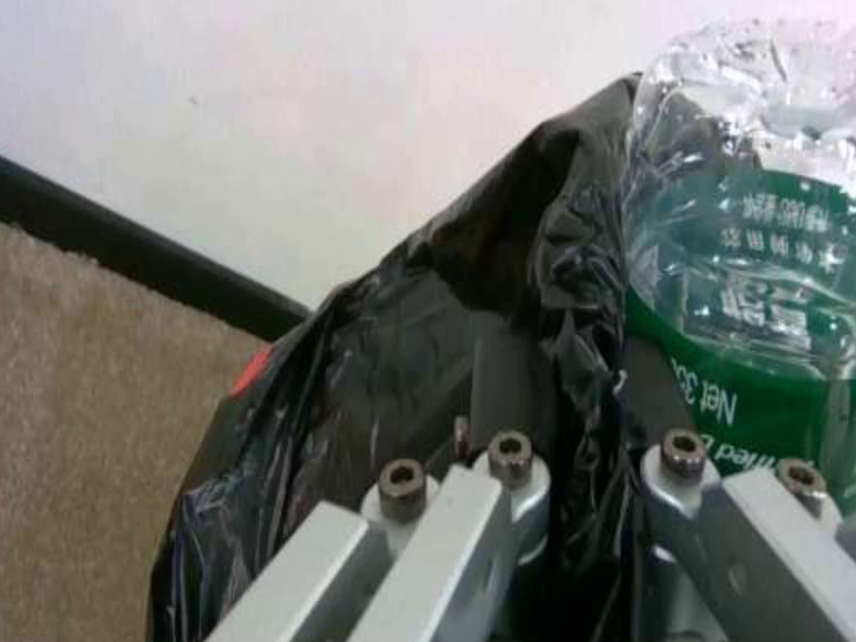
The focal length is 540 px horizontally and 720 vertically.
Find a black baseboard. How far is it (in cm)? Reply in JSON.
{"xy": [19, 196], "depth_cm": 43.5}
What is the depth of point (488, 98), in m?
0.408
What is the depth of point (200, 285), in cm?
50.5
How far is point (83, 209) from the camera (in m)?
0.449
